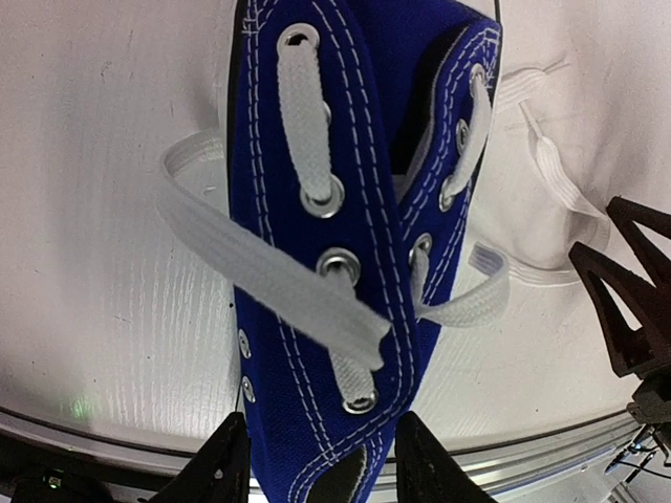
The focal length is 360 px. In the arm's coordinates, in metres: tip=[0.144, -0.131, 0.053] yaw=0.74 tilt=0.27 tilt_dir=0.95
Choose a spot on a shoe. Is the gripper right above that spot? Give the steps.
Shoe: at (315, 210)
Where the gripper would land: (327, 425)
Gap right in the image ≈ -0.001 m
Gap up in the image ≈ 0.063 m
Image right, in the arm's axes = (cos(yaw), sin(yaw)) = (cos(0.74), sin(0.74)) = (0.738, 0.674)
Image up, in the arm's axes = (-sin(yaw), cos(yaw)) = (-0.674, 0.738)
Move = gap right × image right + gap up × image up = -0.001 × (0.738, 0.674) + 0.063 × (-0.674, 0.738) = (-0.043, 0.046) m
New position = tip + move = (0.144, -0.131) + (-0.043, 0.046) = (0.101, -0.085) m
Length of the move = √((-0.043)² + 0.046²) = 0.063 m
Lined up (within 0.02 m)? 0.063 ≥ 0.02, so no
